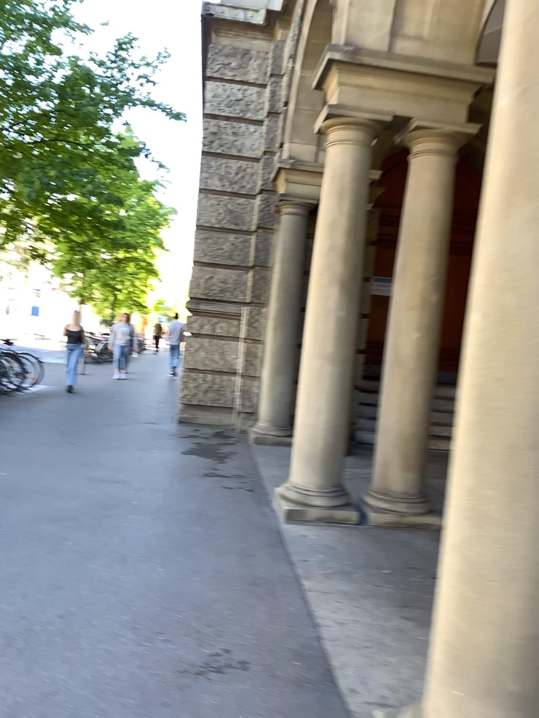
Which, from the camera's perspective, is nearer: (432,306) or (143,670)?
(143,670)

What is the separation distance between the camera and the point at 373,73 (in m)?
4.50

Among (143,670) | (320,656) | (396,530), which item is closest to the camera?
(143,670)

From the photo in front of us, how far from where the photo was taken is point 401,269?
4.68 m

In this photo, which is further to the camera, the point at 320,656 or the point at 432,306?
the point at 432,306

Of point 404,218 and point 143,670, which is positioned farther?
point 404,218

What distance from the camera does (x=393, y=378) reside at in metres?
4.75

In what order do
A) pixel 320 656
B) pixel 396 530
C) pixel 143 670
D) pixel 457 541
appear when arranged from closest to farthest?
pixel 457 541
pixel 143 670
pixel 320 656
pixel 396 530

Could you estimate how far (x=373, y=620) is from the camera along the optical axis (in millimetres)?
3049

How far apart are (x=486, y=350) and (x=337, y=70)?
349 centimetres

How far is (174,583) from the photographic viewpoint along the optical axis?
332 cm

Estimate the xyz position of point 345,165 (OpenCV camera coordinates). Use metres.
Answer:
(0.57, -1.47, 4.61)

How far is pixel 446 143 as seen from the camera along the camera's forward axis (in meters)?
4.70

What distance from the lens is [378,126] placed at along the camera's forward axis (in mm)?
4715

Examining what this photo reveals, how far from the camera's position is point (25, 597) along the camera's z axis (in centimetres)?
305

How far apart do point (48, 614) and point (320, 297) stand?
2812 mm

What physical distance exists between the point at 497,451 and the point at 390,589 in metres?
2.03

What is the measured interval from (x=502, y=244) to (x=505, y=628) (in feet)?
3.55

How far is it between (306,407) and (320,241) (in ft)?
4.24

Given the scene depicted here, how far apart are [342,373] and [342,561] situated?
4.72 ft

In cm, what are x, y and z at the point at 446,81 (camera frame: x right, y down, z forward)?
(134, -210, 457)

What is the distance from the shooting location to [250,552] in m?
3.84

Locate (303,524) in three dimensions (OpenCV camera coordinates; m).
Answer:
(0.24, 1.24, 4.45)
